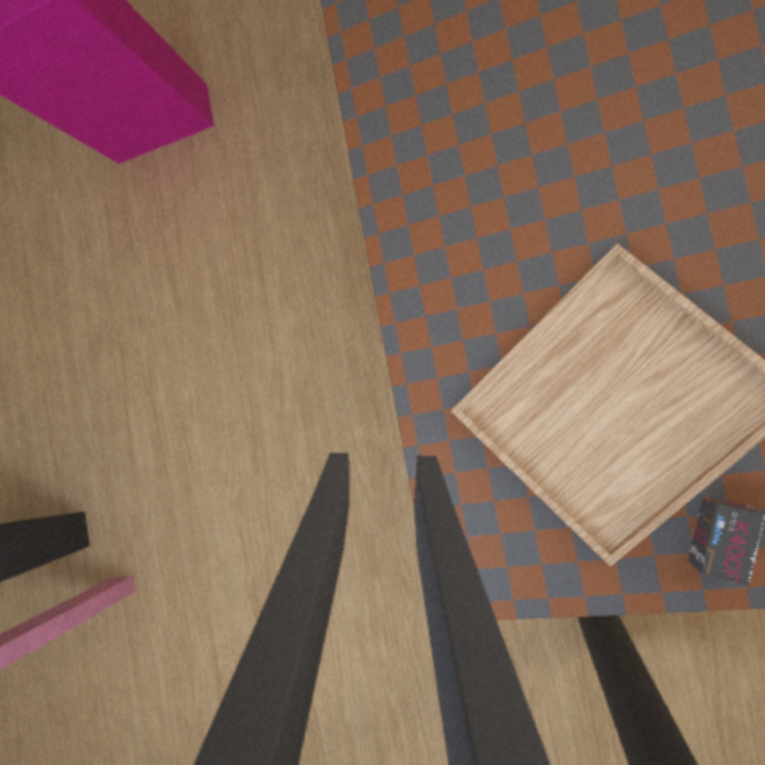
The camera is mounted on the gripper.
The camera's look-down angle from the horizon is 76 degrees.
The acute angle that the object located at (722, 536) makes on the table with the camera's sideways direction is 79 degrees.
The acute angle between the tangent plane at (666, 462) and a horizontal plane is 0 degrees.
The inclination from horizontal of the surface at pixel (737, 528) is 0 degrees.
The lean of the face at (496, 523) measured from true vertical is 90 degrees.
